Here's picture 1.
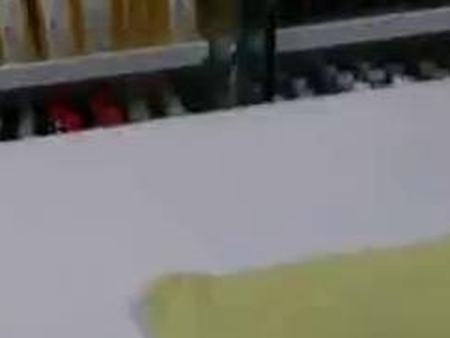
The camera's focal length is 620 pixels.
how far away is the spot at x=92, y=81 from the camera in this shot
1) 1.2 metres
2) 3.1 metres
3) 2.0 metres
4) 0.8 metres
1) 1.2 metres
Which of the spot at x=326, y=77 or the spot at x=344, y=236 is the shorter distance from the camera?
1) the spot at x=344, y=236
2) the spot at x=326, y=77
1) the spot at x=344, y=236
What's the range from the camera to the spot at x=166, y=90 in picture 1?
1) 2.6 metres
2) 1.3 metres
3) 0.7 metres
2) 1.3 metres
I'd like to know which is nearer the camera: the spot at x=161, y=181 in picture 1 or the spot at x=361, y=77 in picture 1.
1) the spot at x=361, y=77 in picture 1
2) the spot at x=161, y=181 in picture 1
2) the spot at x=161, y=181 in picture 1
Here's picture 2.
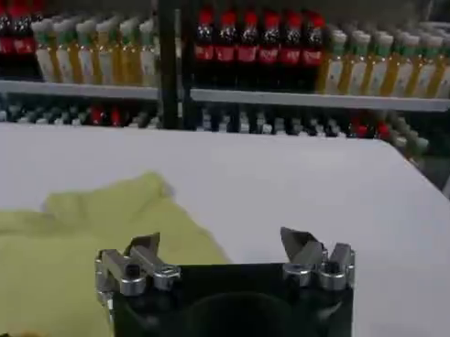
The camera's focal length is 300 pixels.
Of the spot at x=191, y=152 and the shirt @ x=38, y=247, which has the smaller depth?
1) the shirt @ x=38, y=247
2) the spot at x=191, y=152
1) the shirt @ x=38, y=247
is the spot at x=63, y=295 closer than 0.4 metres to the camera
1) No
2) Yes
2) Yes
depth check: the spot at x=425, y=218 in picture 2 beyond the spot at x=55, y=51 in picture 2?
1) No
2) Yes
1) No
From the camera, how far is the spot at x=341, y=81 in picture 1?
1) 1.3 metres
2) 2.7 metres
1) 1.3 metres
